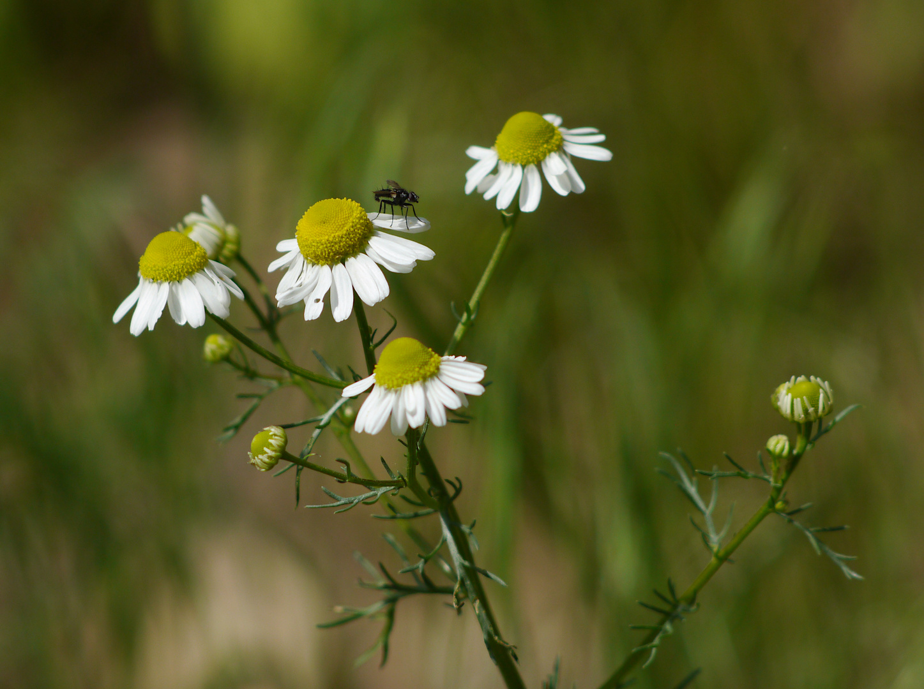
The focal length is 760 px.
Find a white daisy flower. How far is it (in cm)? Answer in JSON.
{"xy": [342, 258], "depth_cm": 8.5}
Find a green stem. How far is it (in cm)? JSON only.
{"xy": [485, 280], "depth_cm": 8.8}
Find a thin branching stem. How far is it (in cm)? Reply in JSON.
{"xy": [712, 563], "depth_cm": 8.4}
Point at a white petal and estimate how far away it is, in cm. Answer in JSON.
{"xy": [399, 247], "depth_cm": 8.4}
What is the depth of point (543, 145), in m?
0.097
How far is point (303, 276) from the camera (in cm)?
8.4
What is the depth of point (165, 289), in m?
0.085
